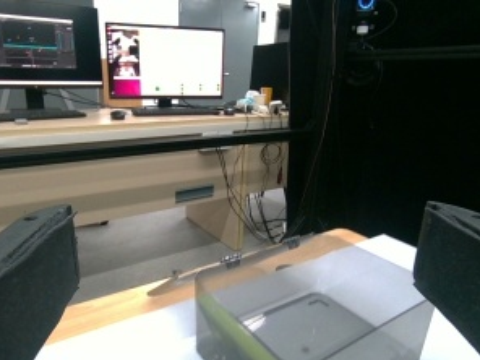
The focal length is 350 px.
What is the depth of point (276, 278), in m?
0.487
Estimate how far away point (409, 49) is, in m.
1.260
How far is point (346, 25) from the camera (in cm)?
141.0
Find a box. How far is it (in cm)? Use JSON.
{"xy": [318, 325], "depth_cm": 46.2}
